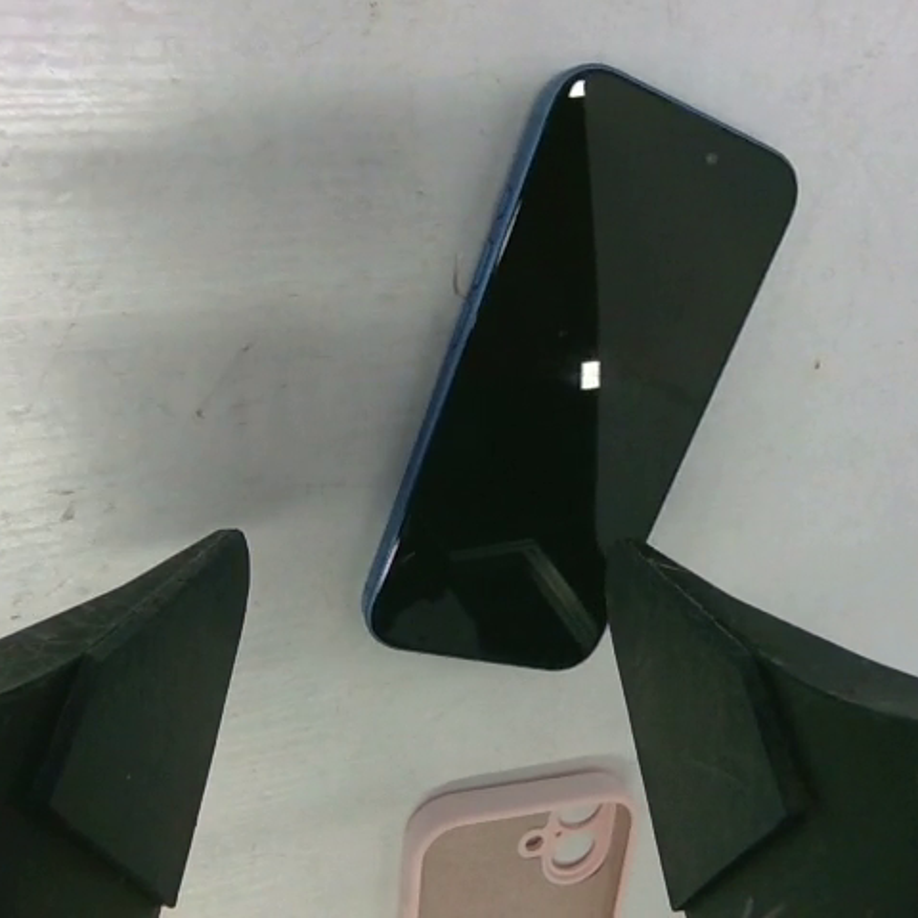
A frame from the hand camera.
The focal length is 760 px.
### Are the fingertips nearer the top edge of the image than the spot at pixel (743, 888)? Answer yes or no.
Yes.

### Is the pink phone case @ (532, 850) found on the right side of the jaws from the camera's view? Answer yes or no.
Yes.

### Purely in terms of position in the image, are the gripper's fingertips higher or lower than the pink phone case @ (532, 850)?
Higher.

